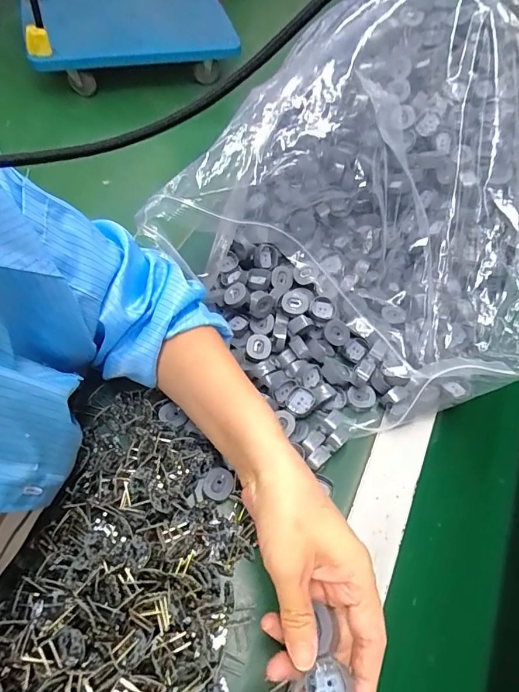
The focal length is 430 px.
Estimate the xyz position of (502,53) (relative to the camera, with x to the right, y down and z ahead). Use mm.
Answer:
(278, -335, 495)

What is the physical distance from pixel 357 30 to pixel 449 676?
2.057ft

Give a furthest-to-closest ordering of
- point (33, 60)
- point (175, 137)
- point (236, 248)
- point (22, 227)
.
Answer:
point (33, 60) → point (175, 137) → point (236, 248) → point (22, 227)

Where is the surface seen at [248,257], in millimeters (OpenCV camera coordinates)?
(-12, -99, 486)

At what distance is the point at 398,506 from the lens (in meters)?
0.40

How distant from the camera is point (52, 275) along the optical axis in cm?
27.5

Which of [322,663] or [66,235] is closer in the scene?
[322,663]

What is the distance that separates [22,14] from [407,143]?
1917 mm

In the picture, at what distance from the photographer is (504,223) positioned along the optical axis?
0.41m

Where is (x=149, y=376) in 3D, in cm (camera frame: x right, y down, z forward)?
(-9.5, 2.6, 37.1)

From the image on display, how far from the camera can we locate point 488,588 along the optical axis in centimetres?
37.5

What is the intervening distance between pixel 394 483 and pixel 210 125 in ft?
3.75

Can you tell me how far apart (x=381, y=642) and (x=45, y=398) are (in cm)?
25.2

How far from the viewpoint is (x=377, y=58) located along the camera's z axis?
1.559 feet

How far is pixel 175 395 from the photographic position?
377 mm

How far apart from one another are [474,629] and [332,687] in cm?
17.9

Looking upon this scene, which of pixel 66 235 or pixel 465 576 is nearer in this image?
pixel 66 235

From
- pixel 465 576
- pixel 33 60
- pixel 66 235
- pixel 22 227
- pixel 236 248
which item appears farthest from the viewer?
pixel 33 60

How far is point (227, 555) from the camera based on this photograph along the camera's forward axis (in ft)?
1.18

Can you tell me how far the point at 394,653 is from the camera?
0.35 metres

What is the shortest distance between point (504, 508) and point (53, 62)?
214.4 centimetres

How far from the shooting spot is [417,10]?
1.635 ft

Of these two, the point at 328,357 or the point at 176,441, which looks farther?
the point at 328,357
